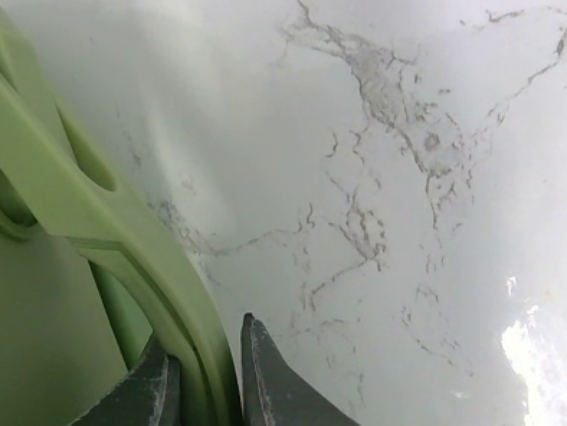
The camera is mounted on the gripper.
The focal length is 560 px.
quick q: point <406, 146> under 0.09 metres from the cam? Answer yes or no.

no

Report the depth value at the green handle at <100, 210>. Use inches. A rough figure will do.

roughly 4 inches

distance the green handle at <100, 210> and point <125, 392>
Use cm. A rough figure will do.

roughly 3 centimetres

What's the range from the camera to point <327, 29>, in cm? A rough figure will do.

roughly 17 centimetres

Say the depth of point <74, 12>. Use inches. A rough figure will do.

roughly 8 inches

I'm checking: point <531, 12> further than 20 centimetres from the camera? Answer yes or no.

no

